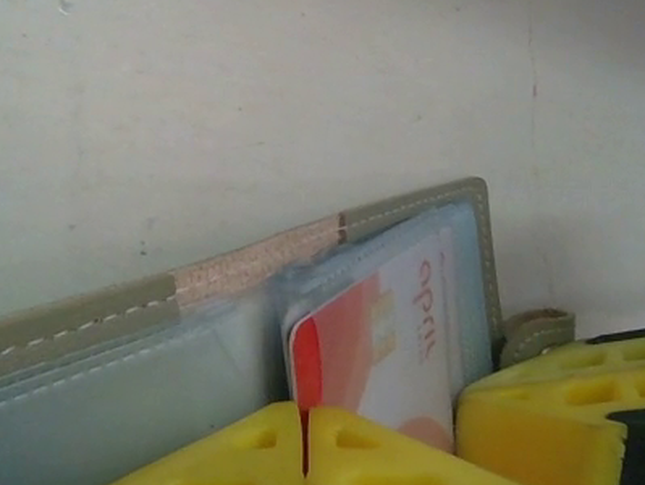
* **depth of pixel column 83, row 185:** 0.098 meters.
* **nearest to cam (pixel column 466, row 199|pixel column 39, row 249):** Pixel column 39, row 249.
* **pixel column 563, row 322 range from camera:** 0.169 meters.
